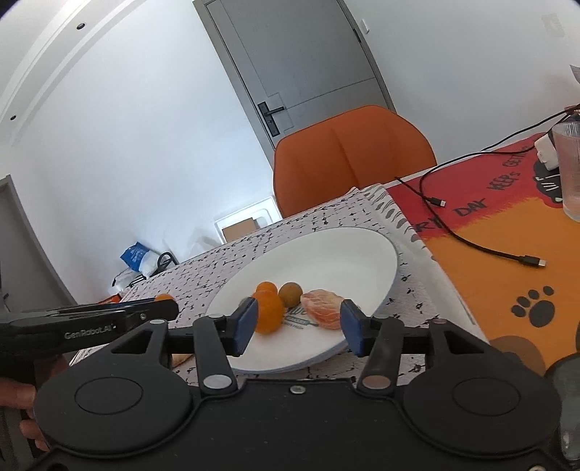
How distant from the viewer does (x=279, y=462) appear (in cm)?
3.4

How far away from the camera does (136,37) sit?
1.288 metres

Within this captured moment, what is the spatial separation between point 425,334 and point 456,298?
13.1 cm

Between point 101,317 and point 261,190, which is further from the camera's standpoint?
point 261,190

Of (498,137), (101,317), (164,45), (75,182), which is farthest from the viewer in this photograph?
(75,182)

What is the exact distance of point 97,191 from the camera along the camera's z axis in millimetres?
1772

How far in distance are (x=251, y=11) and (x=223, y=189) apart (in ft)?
4.121

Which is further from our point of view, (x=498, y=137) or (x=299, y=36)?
(x=299, y=36)

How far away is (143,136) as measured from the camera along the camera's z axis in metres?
1.616

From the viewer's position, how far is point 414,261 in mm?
256

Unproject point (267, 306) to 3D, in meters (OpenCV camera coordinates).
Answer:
(-0.029, 0.063, 0.248)

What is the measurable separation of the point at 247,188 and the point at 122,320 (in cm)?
169.3

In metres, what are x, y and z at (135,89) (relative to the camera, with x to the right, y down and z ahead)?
(-1.166, -1.079, 1.466)

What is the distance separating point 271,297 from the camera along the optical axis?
253mm

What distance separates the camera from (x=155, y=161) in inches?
66.73

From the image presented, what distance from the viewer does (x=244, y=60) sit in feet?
4.638

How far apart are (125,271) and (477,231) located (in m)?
2.280
